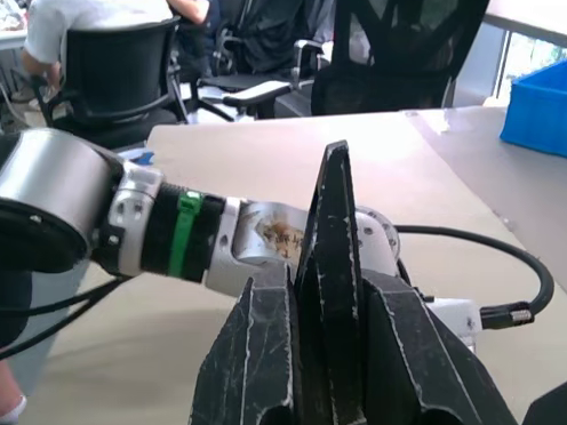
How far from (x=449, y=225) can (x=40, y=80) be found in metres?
1.425

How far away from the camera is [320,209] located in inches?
3.32

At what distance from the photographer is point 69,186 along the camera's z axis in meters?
0.240

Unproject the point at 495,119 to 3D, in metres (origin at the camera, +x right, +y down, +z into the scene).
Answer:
(0.332, -0.146, 0.697)

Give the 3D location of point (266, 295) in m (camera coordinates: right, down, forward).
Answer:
(-0.003, 0.014, 0.075)

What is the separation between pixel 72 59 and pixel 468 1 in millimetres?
1193

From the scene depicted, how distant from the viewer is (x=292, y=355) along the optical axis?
0.062 m

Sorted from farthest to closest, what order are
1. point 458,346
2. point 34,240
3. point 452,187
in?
point 452,187 > point 34,240 > point 458,346

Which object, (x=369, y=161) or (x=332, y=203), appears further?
(x=369, y=161)

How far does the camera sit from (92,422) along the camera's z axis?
0.868 ft

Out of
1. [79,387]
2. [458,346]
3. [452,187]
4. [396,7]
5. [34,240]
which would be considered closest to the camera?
[458,346]

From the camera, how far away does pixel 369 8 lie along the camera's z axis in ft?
4.717

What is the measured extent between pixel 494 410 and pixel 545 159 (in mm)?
599

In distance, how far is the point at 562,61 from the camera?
2.193ft

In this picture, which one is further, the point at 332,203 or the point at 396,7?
the point at 396,7

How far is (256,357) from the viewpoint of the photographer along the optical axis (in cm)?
6.2

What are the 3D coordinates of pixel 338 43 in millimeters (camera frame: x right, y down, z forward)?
(185, -560, 1508)

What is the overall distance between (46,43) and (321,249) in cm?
153.3

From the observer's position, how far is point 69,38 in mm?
1336

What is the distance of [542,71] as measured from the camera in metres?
0.634

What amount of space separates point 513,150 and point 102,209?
537 mm

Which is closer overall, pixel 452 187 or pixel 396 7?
pixel 452 187

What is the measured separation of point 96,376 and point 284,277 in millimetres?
264
